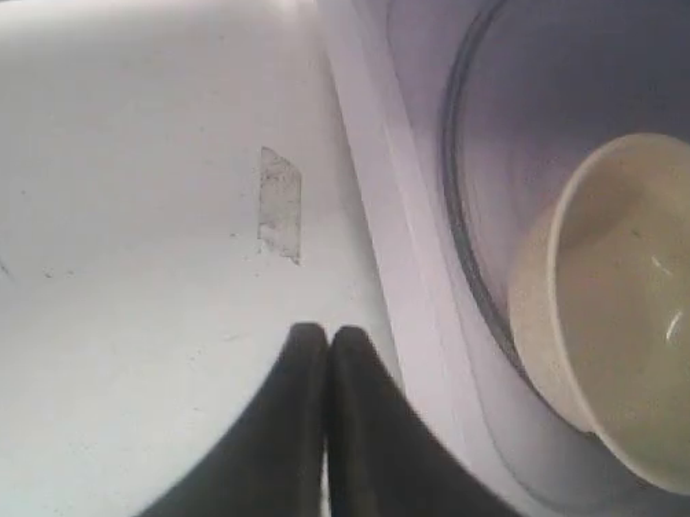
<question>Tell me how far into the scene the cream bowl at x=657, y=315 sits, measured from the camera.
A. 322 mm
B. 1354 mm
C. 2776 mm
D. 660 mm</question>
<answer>A</answer>
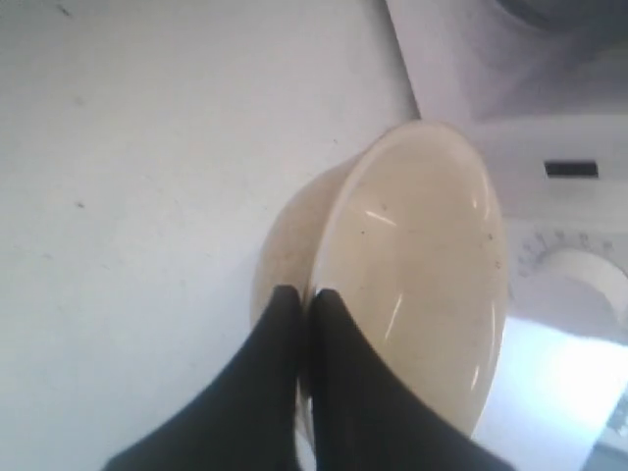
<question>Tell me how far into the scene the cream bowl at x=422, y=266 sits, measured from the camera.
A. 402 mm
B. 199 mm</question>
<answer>B</answer>
